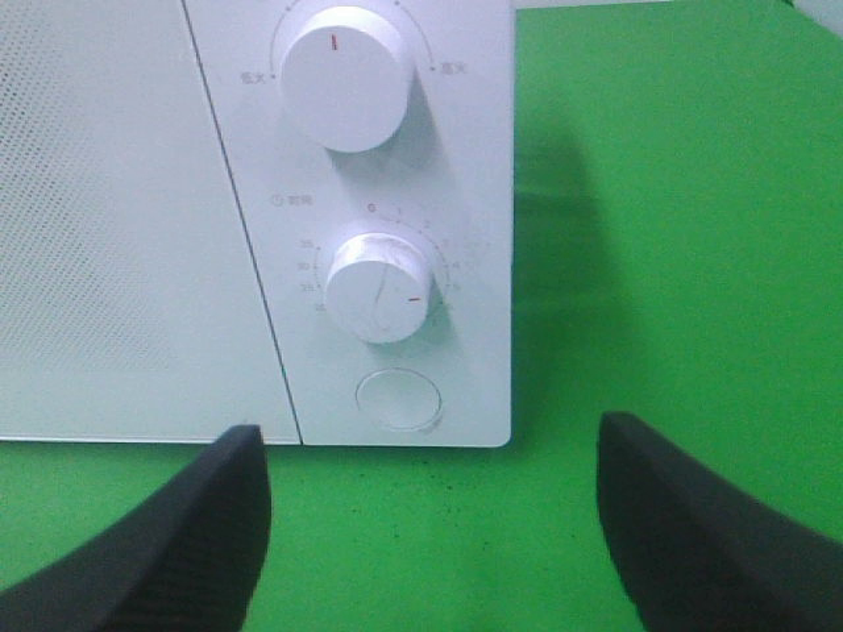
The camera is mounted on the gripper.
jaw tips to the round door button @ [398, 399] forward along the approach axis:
139 mm
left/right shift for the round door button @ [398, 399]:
left by 7 mm
